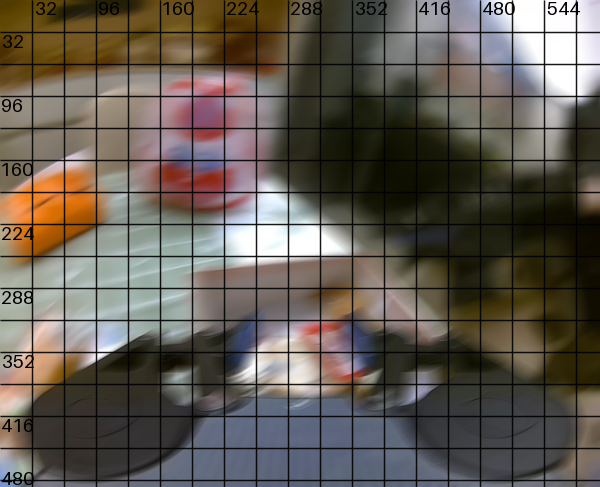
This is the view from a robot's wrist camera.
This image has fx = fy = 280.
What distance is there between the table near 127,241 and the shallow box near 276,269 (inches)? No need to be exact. 9
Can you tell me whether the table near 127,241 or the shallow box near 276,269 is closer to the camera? shallow box
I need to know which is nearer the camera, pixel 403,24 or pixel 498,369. pixel 498,369
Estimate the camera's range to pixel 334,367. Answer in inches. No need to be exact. 9
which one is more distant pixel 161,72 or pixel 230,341 pixel 161,72
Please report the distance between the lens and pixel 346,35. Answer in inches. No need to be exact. 90
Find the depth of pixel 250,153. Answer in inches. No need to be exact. 17
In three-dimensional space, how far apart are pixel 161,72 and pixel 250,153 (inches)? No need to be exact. 35
